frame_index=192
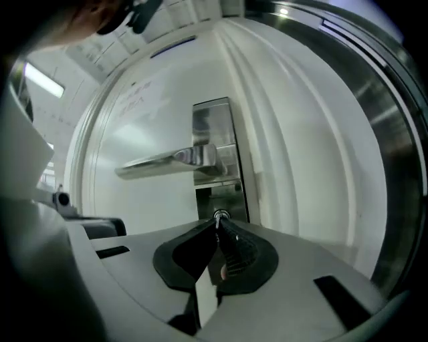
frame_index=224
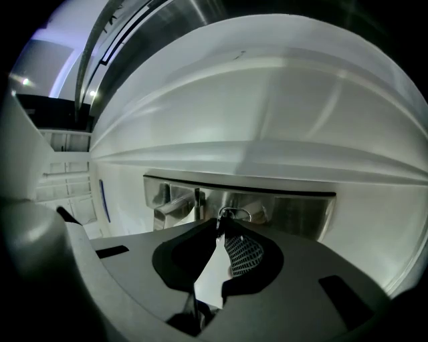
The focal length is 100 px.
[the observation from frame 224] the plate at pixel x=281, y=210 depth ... 9.9 centimeters.
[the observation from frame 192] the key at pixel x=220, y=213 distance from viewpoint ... 12.1 centimeters.
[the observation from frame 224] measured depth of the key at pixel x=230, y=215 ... 11.8 centimeters.
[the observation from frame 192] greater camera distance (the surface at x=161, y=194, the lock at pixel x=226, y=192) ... The surface at x=161, y=194.
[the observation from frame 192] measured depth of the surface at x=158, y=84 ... 23.3 centimeters.
